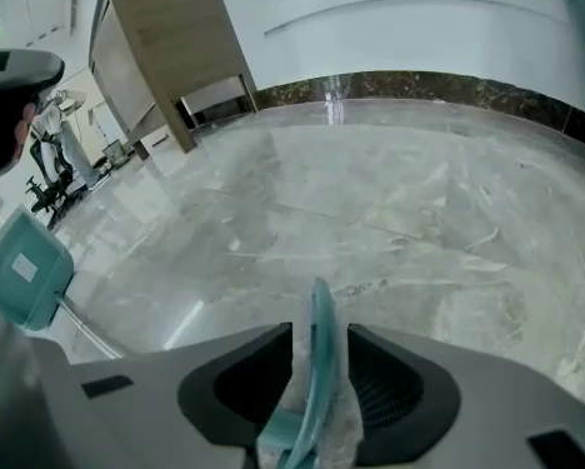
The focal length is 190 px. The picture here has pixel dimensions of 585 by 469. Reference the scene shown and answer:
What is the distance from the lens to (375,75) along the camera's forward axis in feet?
1.654

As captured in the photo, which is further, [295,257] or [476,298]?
[295,257]

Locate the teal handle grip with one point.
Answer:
(321, 359)

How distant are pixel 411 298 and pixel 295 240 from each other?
12.3cm

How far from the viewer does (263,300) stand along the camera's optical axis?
16.1 cm

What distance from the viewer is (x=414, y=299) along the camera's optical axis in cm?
12.2

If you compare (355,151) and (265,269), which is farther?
(355,151)

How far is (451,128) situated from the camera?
295 millimetres

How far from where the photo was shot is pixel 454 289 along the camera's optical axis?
114 mm

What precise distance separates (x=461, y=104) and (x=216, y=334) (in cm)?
82.2

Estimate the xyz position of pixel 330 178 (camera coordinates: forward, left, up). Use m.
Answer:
(0.263, -0.054, 0.082)

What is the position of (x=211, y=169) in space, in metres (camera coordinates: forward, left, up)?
(0.435, 0.197, 0.156)

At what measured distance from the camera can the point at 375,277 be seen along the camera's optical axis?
145mm

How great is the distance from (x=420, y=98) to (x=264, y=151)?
22.07 inches

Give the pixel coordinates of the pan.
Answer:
(24, 270)

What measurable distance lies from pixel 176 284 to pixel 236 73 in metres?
0.954

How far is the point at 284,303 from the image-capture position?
0.153m

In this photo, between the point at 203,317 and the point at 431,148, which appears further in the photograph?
the point at 431,148

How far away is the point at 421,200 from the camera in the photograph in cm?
18.5
